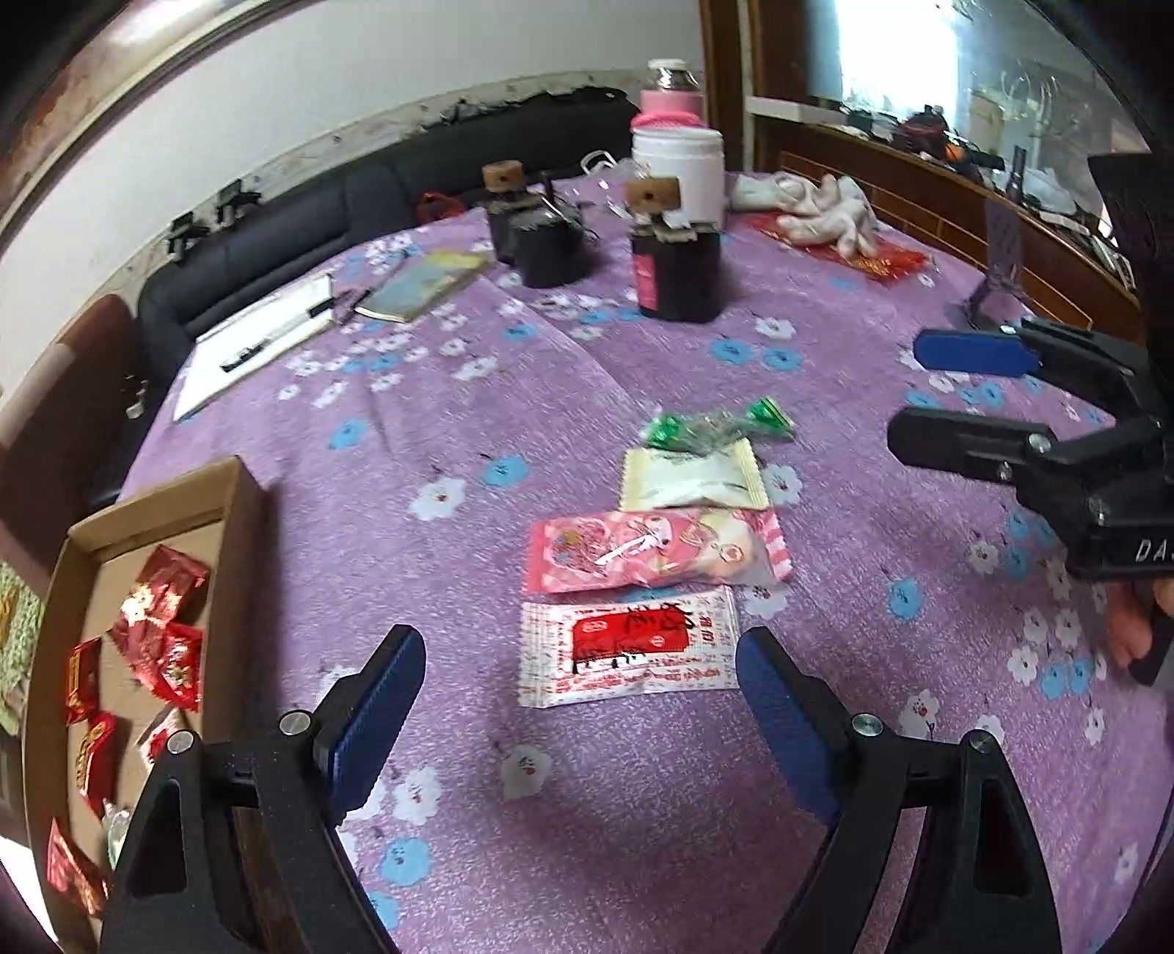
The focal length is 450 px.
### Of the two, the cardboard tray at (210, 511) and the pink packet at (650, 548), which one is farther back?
cardboard tray

